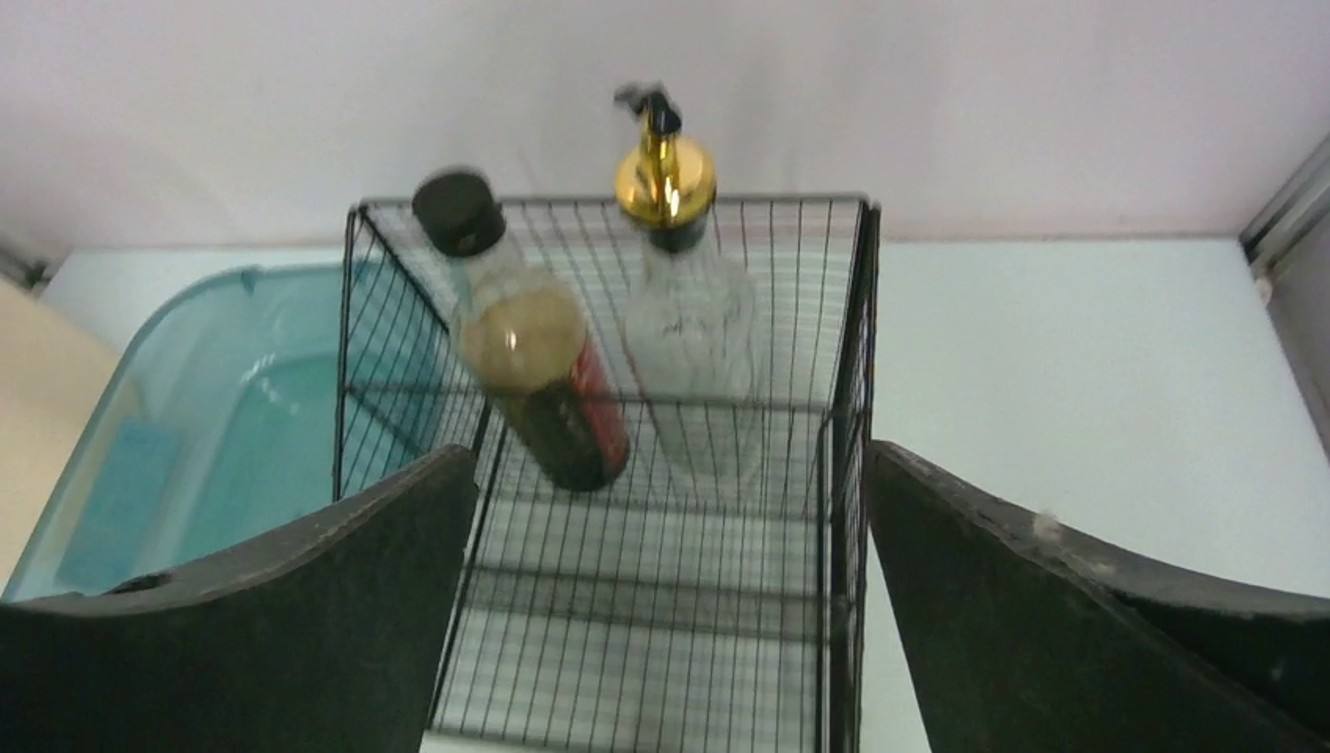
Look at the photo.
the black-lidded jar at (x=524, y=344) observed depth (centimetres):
31.3
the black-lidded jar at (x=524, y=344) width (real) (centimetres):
6.0
